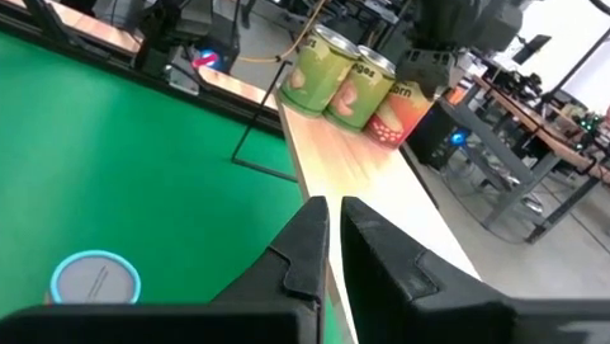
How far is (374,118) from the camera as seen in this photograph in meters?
0.563

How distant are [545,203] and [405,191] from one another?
3.603 metres

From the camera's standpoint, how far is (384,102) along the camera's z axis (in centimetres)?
54.9

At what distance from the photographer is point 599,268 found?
3.642 metres

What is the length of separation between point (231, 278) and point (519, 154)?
329.8cm

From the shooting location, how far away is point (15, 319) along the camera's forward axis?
3.5cm

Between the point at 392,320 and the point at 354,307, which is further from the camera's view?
the point at 354,307

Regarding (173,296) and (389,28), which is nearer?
(173,296)

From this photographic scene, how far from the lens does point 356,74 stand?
1.683 ft

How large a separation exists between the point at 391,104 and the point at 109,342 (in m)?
0.536

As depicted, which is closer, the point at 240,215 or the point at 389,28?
the point at 240,215

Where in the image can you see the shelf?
(377, 199)

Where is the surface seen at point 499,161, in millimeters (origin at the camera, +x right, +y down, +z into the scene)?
(1658, -91, 3521)

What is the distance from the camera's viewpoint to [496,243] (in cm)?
298.4

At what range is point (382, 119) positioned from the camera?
0.558 metres

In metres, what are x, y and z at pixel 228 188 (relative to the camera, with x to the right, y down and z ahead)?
(-0.107, 0.022, 0.584)

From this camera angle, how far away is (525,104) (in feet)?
11.321

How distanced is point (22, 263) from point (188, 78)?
0.452 meters
